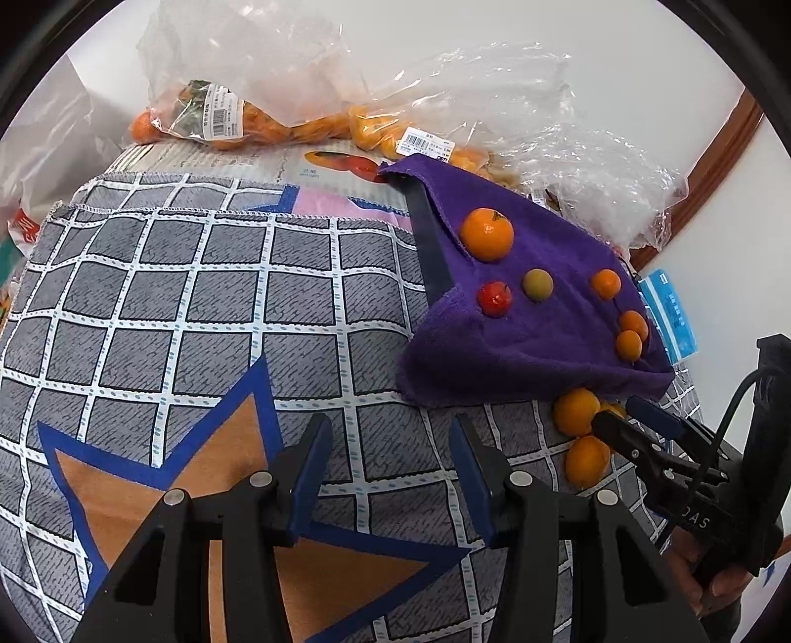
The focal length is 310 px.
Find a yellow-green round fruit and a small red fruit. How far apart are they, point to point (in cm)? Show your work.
Yellow-green round fruit: at (537, 284), depth ≈ 21.8 cm
Small red fruit: at (495, 298), depth ≈ 18.6 cm
Difference across the image ≈ 5.2 cm
Depth difference = 21.8 - 18.6 = 3.2 cm
Distance = sqrt(difference across the image^2 + depth difference^2) = sqrt(5.2^2 + 3.2^2) = 6.1 cm
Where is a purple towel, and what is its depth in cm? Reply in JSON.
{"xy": [564, 331], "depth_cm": 22.8}
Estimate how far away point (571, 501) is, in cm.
6.7
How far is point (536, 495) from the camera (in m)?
0.07
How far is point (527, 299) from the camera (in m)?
0.23
